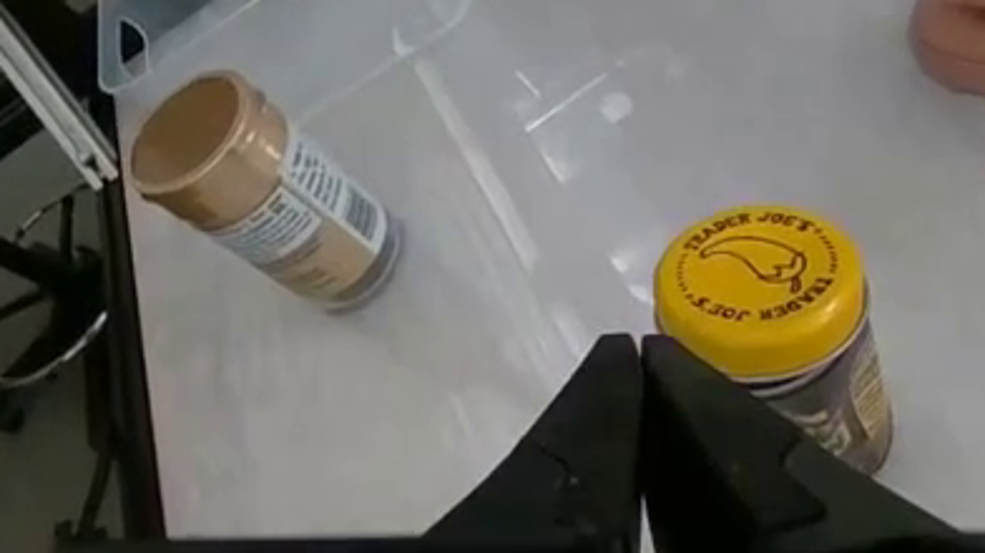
Looking at the tan-lidded jar seen at x=237, y=174, how wide is it? Measure in centimeters. Return JSON.
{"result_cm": 5.5}
How long is the tan-lidded jar seen at x=237, y=174 in actual size? Measure in centimeters. Return JSON.
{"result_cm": 12.0}
How wide is the yellow lid, for grasping purposes? Measure in centimeters. Return JSON.
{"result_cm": 4.7}
